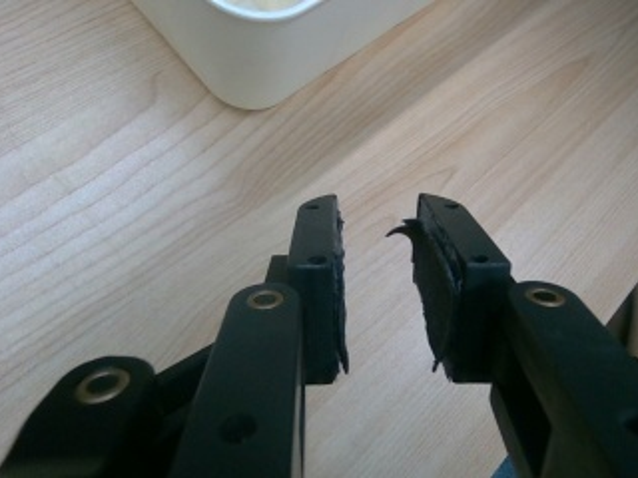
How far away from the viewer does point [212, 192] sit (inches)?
8.3 inches
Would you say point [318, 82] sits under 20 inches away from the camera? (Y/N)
Y
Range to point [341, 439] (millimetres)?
195 millimetres
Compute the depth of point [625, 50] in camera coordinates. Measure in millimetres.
295 millimetres
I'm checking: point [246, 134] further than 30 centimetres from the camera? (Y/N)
N
